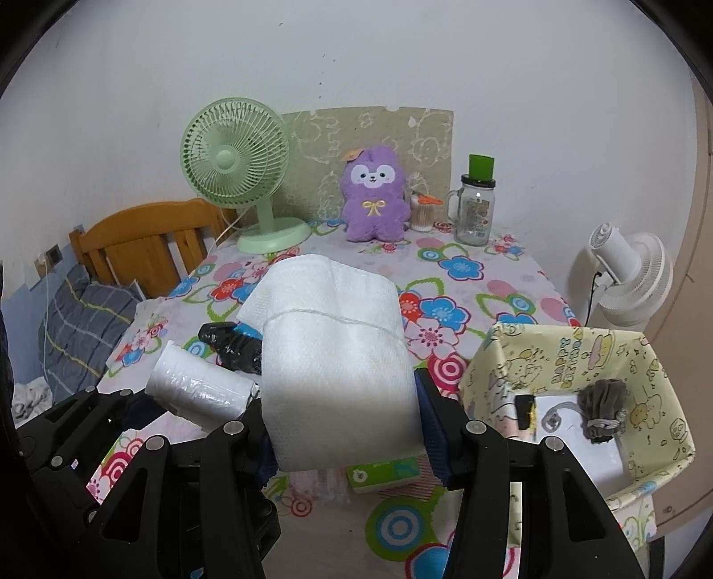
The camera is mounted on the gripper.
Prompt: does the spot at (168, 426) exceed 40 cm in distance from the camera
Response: nope

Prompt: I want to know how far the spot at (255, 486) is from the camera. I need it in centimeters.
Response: 6.3 cm

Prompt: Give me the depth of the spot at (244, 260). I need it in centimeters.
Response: 51.8 cm

